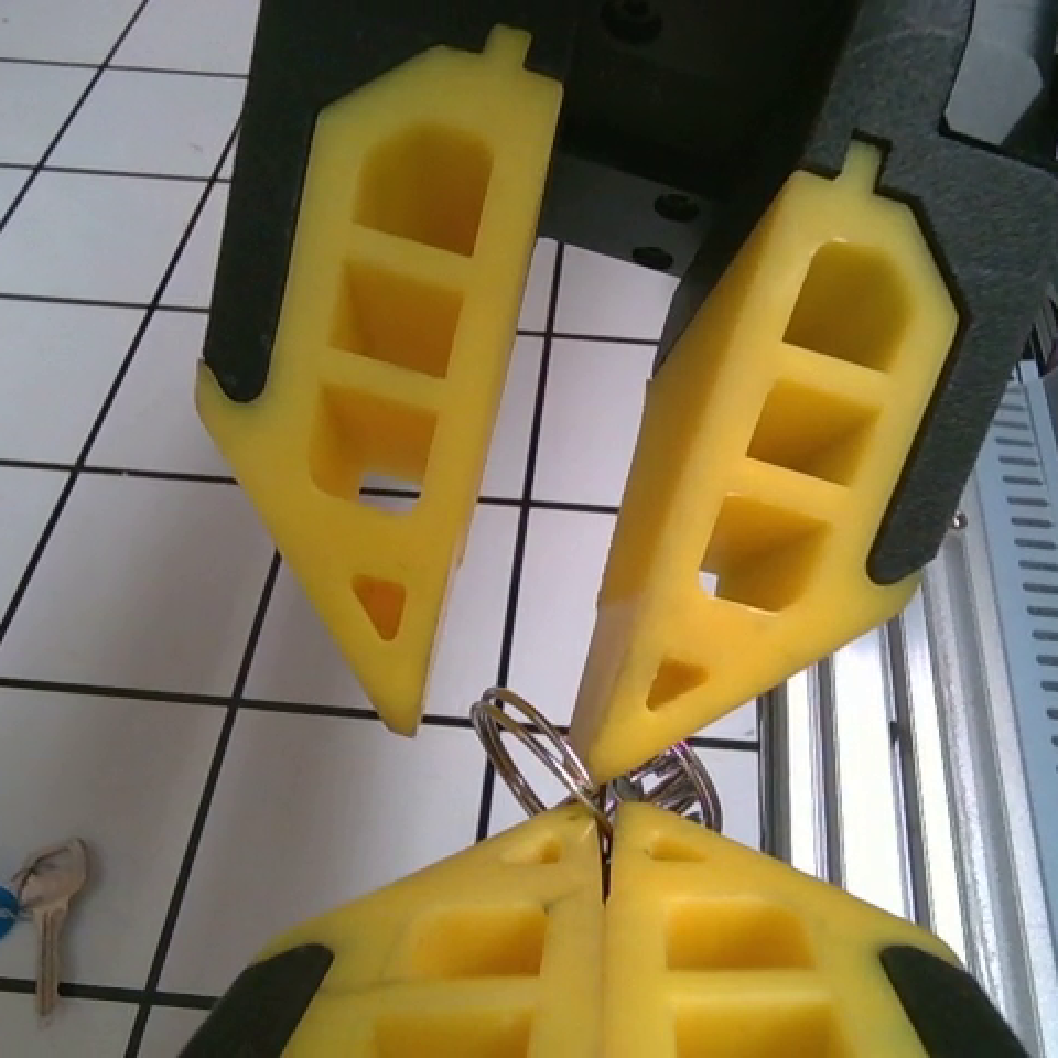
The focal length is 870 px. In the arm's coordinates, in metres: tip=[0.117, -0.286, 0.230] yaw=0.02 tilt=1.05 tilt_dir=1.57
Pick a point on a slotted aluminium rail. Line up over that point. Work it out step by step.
Slotted aluminium rail: pixel (1030, 730)
Spot straight below the gripper: (572, 1019)
Offset right in the image ≈ 0.174 m
Offset up in the image ≈ 0.097 m
Image right, in the arm's axes = (cos(yaw), sin(yaw)) = (cos(0.02), sin(0.02)) = (1.000, 0.020)
Image up, in the arm's axes = (-sin(yaw), cos(yaw)) = (-0.020, 1.000)
Move = offset right · image right + offset up · image up = 0.174 · (1.000, 0.020) + 0.097 · (-0.020, 1.000) = (0.172, 0.100) m
New position = tip + move = (0.117, -0.286) + (0.172, 0.100) = (0.289, -0.186) m
Distance to move = √(0.172² + 0.100²) = 0.199 m
Lined up already (within 0.02 m)? 0.199 ≥ 0.02, so no
